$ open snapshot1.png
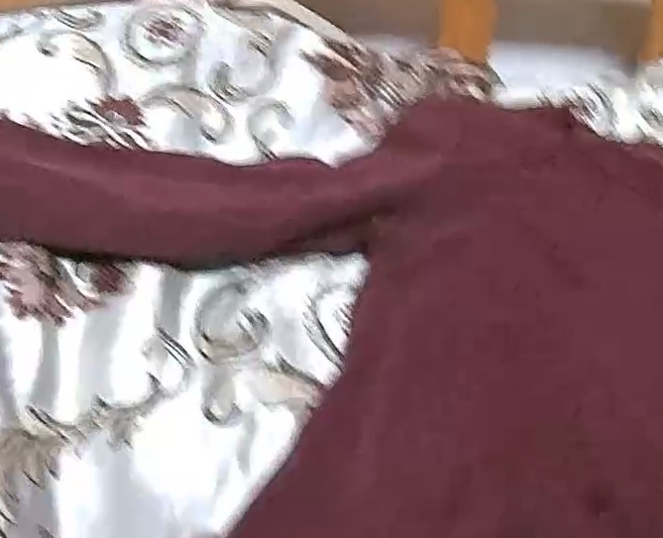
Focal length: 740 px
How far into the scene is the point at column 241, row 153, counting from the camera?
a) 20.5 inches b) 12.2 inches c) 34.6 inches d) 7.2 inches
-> a) 20.5 inches
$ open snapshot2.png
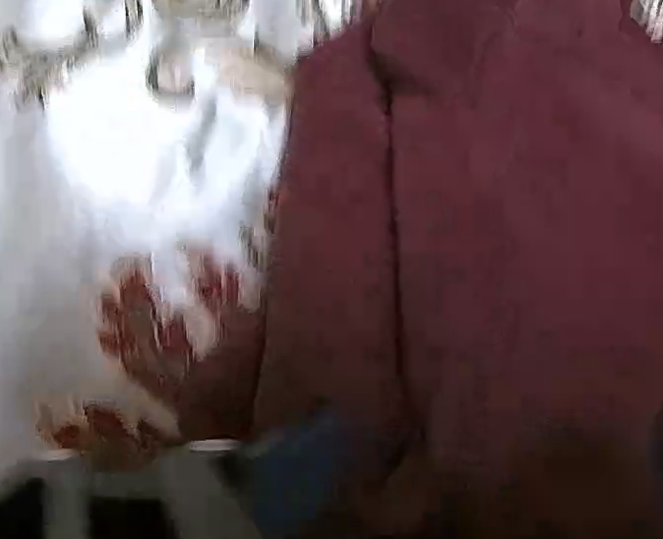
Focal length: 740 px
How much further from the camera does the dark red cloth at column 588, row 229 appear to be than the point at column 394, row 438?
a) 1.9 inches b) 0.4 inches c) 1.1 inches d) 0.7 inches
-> a) 1.9 inches
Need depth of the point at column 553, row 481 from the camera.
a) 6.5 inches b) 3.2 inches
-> a) 6.5 inches
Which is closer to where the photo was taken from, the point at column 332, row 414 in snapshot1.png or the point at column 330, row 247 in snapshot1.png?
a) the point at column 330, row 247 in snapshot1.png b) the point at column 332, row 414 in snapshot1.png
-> b) the point at column 332, row 414 in snapshot1.png
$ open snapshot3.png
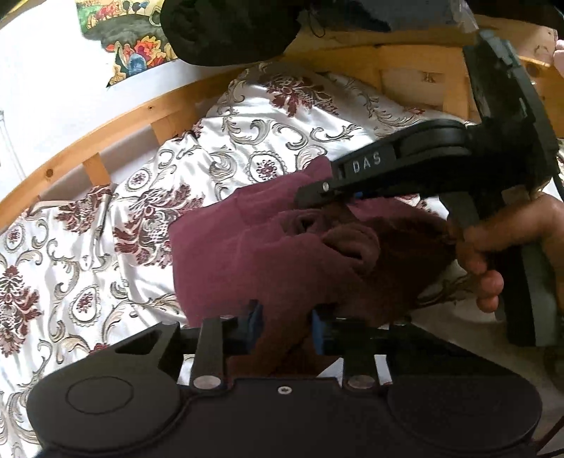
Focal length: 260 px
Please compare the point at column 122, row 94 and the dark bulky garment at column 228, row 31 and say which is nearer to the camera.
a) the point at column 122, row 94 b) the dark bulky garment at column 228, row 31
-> b) the dark bulky garment at column 228, row 31
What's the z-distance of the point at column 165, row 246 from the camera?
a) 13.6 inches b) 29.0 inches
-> a) 13.6 inches
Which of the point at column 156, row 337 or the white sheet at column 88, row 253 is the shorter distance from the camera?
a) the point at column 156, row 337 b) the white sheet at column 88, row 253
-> a) the point at column 156, row 337
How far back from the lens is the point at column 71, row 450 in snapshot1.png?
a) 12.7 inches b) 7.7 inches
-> a) 12.7 inches
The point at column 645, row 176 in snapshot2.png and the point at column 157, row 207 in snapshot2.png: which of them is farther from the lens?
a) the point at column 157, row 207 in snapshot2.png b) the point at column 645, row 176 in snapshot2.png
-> b) the point at column 645, row 176 in snapshot2.png
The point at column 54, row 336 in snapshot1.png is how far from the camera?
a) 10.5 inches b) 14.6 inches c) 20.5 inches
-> b) 14.6 inches
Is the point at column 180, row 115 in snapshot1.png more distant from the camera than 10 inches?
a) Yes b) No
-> a) Yes
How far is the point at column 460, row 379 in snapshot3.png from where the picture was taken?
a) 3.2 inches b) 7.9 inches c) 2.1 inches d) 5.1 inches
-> c) 2.1 inches
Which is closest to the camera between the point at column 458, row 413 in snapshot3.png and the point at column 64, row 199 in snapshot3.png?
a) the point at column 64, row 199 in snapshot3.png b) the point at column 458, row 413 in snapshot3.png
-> b) the point at column 458, row 413 in snapshot3.png
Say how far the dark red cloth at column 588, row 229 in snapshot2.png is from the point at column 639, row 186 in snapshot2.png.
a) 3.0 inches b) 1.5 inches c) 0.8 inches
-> b) 1.5 inches
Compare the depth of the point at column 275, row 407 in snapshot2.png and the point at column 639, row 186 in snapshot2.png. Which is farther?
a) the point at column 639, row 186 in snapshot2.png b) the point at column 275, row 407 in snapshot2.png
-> a) the point at column 639, row 186 in snapshot2.png
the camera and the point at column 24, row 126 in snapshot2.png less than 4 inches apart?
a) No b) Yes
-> a) No
